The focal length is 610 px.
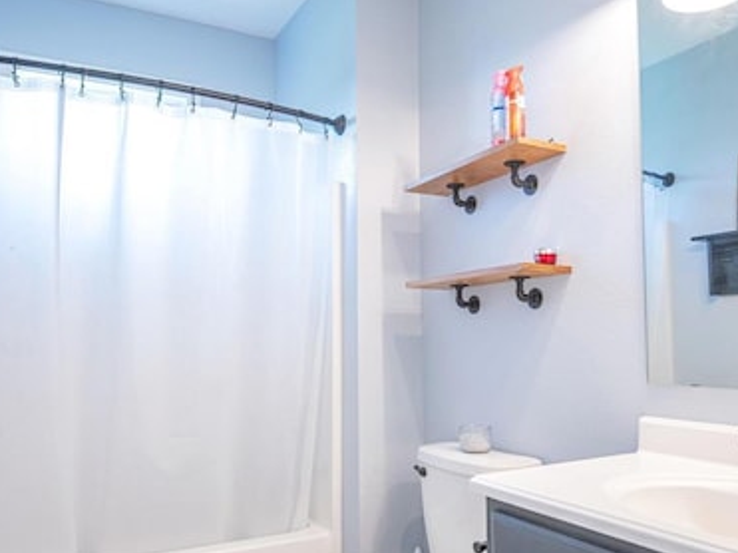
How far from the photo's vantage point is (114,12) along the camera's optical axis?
2.77 metres

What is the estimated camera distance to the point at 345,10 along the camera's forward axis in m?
2.40

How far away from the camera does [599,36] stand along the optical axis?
1.67m

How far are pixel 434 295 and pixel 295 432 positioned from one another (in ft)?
2.43

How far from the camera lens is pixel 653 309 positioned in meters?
1.47

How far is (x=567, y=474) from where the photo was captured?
1241 millimetres

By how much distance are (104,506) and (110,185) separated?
1.07 metres

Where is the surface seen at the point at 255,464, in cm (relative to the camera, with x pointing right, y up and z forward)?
(-42, -70, 221)

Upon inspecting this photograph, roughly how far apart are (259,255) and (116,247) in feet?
1.63

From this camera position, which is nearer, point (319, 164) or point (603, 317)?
point (603, 317)

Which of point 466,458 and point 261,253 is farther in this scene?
point 261,253

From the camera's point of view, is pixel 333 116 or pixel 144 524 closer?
pixel 144 524

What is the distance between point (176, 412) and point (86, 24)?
177cm

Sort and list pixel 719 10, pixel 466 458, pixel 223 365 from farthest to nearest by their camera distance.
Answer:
pixel 223 365
pixel 466 458
pixel 719 10

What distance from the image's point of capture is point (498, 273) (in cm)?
172

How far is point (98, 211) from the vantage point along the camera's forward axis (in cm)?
204

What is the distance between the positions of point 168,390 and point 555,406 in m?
1.28

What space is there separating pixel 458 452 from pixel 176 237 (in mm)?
1205

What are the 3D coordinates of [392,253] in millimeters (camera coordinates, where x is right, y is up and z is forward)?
(89, 81, 2300)

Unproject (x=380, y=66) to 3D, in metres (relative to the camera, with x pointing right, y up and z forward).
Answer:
(0.04, 0.78, 2.35)

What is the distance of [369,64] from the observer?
91.6 inches

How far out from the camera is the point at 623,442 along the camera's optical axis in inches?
59.6

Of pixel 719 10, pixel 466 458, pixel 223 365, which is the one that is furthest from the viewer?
pixel 223 365
